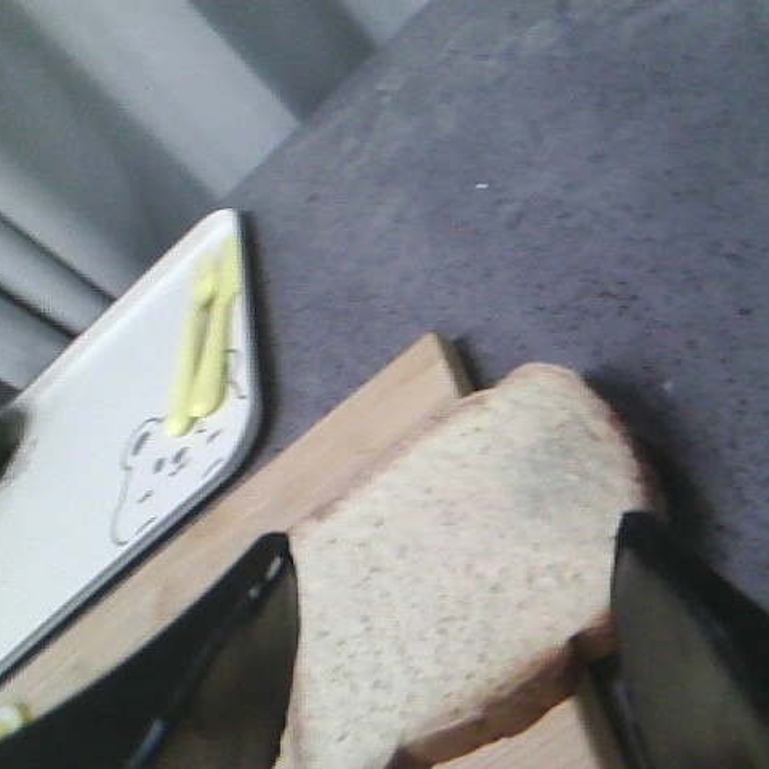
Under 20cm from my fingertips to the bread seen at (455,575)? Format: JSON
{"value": true}
